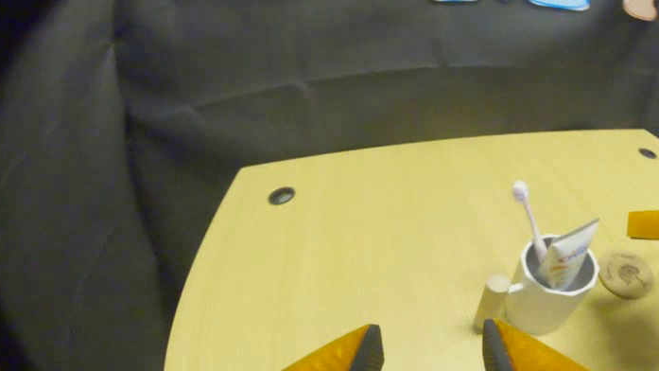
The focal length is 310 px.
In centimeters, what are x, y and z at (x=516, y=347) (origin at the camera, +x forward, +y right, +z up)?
(9.3, 7.4, -8.0)

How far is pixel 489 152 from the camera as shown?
63.7cm

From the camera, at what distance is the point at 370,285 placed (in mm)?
403

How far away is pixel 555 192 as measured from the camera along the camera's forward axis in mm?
458

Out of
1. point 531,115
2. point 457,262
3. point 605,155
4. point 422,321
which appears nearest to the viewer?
point 422,321

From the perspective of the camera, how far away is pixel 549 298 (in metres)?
0.21

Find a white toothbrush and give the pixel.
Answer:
(528, 212)

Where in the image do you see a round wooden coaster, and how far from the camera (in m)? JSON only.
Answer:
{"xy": [627, 274], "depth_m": 0.257}

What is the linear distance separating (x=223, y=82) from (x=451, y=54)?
23.03 inches

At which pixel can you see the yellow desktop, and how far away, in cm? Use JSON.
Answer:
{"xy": [375, 244], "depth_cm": 47.2}

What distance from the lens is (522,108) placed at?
0.64 meters

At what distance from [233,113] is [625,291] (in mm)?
947

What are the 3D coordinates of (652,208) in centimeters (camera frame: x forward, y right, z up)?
(32.8, 60.8, -4.2)

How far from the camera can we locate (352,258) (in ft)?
1.50

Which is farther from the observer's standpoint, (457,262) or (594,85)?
(594,85)

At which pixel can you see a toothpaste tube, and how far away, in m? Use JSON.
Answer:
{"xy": [569, 255], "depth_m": 0.183}

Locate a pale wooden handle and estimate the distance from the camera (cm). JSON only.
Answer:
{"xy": [493, 301], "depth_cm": 24.2}

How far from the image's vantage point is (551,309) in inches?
8.54

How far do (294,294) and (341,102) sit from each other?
518 mm

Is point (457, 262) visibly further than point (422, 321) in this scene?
Yes

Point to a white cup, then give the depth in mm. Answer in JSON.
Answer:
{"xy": [547, 303], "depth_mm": 214}

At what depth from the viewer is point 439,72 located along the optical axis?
2.111ft

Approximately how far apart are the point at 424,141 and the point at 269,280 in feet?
1.76
